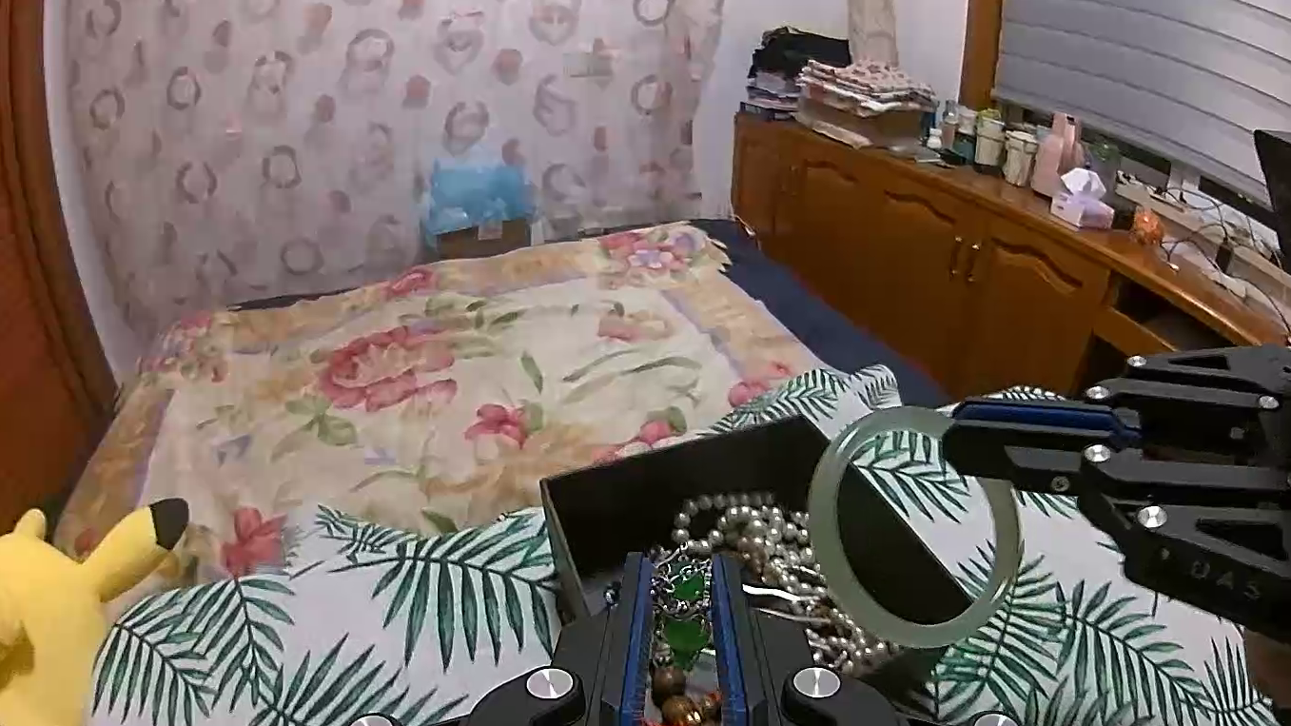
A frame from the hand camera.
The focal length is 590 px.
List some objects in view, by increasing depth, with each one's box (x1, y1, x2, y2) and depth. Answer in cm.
1. black box: [540, 417, 969, 681], 25.1 cm
2. pearl necklace: [671, 492, 899, 675], 25.5 cm
3. floral bedspread: [55, 224, 816, 593], 85.4 cm
4. white tissue box: [1051, 193, 1113, 229], 103.1 cm
5. pink bottle: [1030, 112, 1079, 199], 113.8 cm
6. folded clothes stack: [796, 61, 936, 147], 144.0 cm
7. blue plastic bag: [421, 161, 536, 251], 171.0 cm

